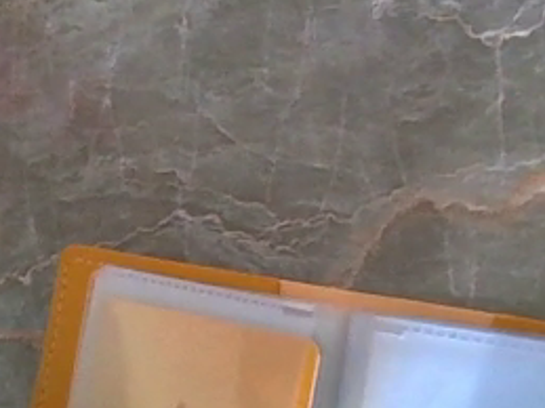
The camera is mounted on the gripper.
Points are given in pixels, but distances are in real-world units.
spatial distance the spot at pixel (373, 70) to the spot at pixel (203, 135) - 4.2 cm
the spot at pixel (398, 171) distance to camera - 15.4 cm
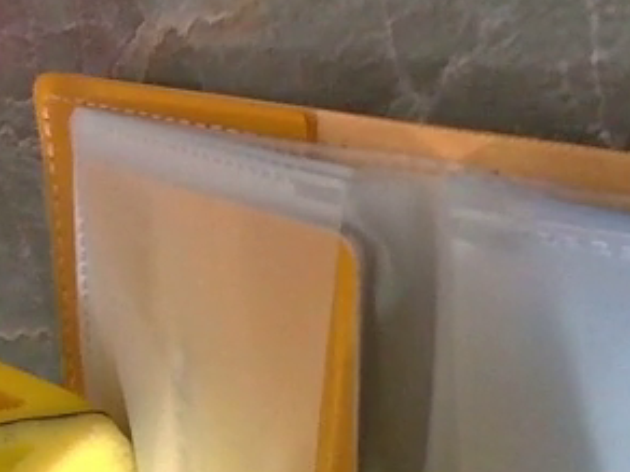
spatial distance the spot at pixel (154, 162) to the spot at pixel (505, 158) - 4.8 cm
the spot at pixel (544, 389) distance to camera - 7.5 cm
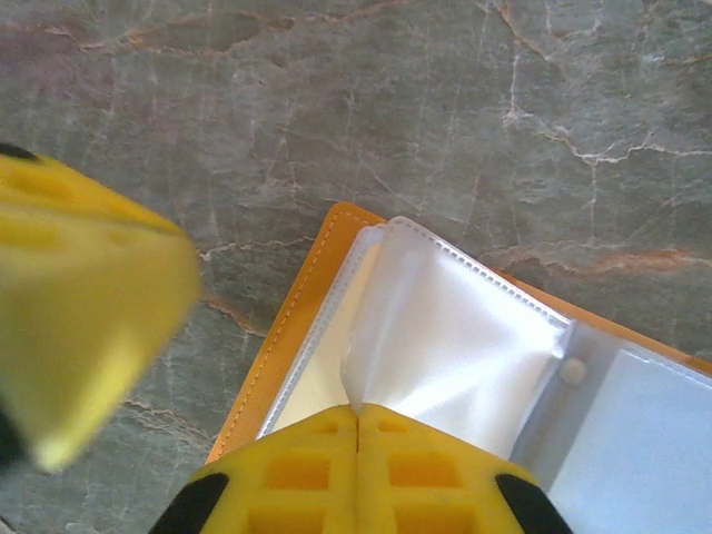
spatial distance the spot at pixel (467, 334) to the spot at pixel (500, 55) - 8.5 cm
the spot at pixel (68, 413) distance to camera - 6.3 cm
